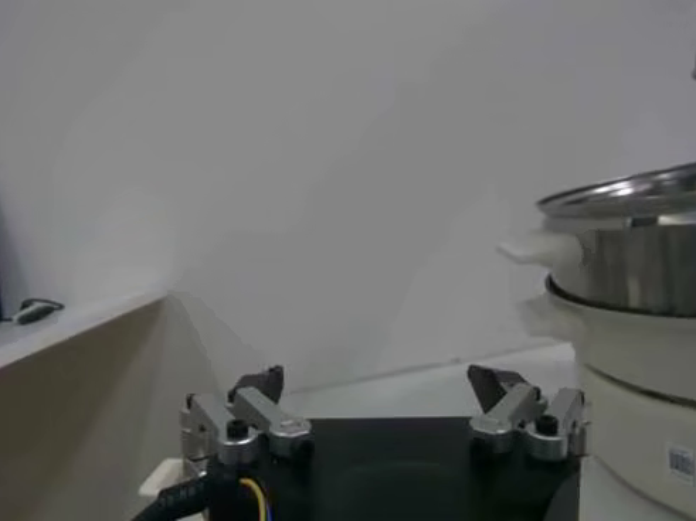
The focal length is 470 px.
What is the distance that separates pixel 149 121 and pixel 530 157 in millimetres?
542

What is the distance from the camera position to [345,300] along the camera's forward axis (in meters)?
0.68

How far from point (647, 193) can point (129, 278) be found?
2.230 feet

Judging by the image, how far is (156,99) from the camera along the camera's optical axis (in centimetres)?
66.9

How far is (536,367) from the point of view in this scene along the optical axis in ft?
2.01

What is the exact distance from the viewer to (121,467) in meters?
0.74

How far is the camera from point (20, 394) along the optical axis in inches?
28.87

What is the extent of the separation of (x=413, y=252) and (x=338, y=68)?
10.86 inches

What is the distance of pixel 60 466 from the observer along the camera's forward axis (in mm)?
741

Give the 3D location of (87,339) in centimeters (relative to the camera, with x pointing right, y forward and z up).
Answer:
(-40.2, 71.7, -12.1)

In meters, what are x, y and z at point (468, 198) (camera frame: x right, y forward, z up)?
(0.169, 0.650, 0.086)

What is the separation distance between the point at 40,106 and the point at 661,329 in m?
0.81

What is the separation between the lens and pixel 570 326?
338 millimetres

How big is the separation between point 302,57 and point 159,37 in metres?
0.21

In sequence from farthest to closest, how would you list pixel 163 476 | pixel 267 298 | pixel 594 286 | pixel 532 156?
pixel 267 298 → pixel 532 156 → pixel 163 476 → pixel 594 286

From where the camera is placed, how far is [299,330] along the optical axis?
0.69 metres

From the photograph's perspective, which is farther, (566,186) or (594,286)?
(566,186)

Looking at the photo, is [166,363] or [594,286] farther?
[166,363]

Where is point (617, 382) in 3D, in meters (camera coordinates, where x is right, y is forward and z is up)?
(0.192, 0.326, -0.087)

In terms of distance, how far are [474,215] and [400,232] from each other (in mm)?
106

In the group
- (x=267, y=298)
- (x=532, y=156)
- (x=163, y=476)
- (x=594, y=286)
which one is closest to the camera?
(x=594, y=286)

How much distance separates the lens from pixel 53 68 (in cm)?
67.6
